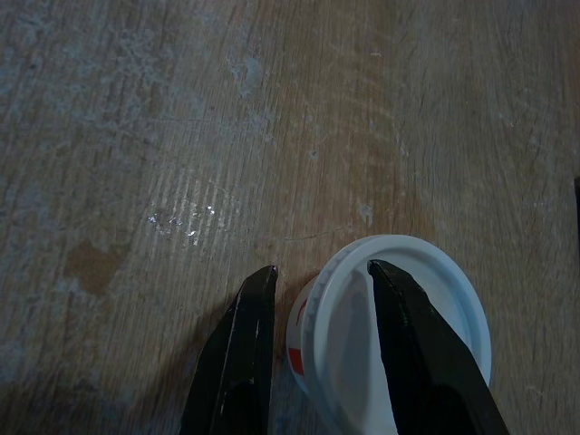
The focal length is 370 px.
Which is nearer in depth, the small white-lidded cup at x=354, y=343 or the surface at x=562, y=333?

small white-lidded cup at x=354, y=343

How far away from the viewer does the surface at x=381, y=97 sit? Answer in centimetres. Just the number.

19.9

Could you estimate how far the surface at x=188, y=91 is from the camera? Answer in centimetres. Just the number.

15.4

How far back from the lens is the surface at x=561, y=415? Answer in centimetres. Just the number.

19.3

